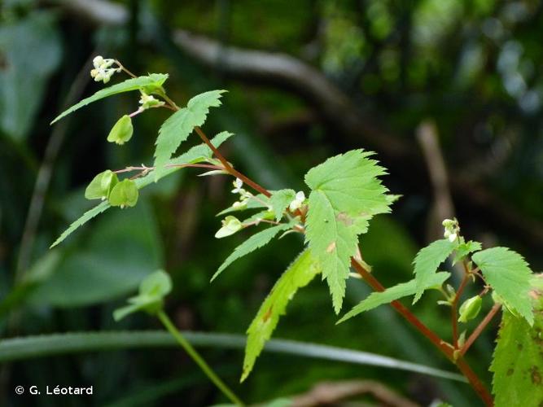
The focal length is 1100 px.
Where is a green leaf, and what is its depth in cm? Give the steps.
Position in the image: (149, 179)
Edge pixels: (50, 247), (230, 133)
Apparent span = √((230 − 50)² + (247 − 133)²) = 213 px
True span ≈ 6.9 cm
Depth = focal length × true span / apparent span = 1100 × 6.9 / 213 = 35.6 cm
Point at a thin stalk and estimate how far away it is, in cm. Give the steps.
Position in the image: (374, 285)
Edge pixels: (161, 94), (493, 404)
Apparent span = √((493 − 161)² + (404 − 94)²) = 454 px
True span ≈ 15.1 cm
Depth = focal length × true span / apparent span = 1100 × 15.1 / 454 = 36.6 cm
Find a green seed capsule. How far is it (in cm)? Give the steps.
Position in the image: (101, 185)
Edge pixels: (86, 198), (115, 173)
Apparent span = √((115 − 86)² + (198 − 173)²) = 38 px
True span ≈ 1.2 cm
Depth = focal length × true span / apparent span = 1100 × 1.2 / 38 = 34.7 cm
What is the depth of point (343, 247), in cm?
33.1
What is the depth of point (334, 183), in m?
0.346
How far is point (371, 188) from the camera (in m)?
0.338
